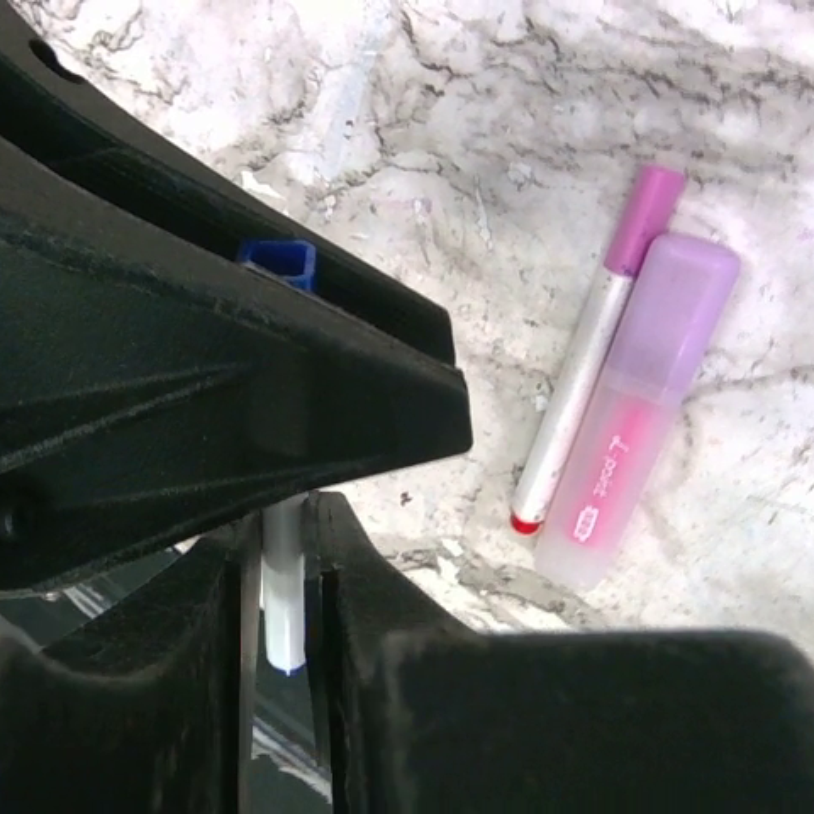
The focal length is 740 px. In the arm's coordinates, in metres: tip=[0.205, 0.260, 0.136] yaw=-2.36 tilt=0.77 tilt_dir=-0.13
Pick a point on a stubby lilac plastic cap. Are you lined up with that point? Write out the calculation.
Stubby lilac plastic cap: pixel (689, 270)
Going straight down, the gripper lands at: (483, 373)
Error right in the image: about 0.060 m
Error up in the image: about 0.039 m
Image right, in the arm's axes = (cos(yaw), sin(yaw)) = (cos(-2.36), sin(-2.36)) = (-0.710, -0.704)
Image up, in the arm's axes = (-sin(yaw), cos(yaw)) = (0.704, -0.710)
Move = error right * image right + error up * image up = 0.060 * (-0.710, -0.704) + 0.039 * (0.704, -0.710) = (-0.015, -0.070) m
New position = tip + move = (0.205, 0.260) + (-0.015, -0.070) = (0.190, 0.190) m
Distance to move = sqrt((-0.015)^2 + (-0.070)^2) = 0.072 m
Lined up (within 0.02 m)? 0.072 >= 0.02, so no
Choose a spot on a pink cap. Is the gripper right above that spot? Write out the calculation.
Pink cap: pixel (658, 182)
Going straight down, the gripper lands at: (483, 373)
Error right in the image: about 0.049 m
Error up in the image: about 0.061 m
Image right, in the arm's axes = (cos(yaw), sin(yaw)) = (cos(-2.36), sin(-2.36)) = (-0.710, -0.704)
Image up, in the arm's axes = (-sin(yaw), cos(yaw)) = (0.704, -0.710)
Move = error right * image right + error up * image up = 0.049 * (-0.710, -0.704) + 0.061 * (0.704, -0.710) = (0.008, -0.078) m
New position = tip + move = (0.205, 0.260) + (0.008, -0.078) = (0.213, 0.182) m
Distance to move = sqrt(0.008^2 + (-0.078)^2) = 0.078 m
Lined up (within 0.02 m)? 0.078 >= 0.02, so no
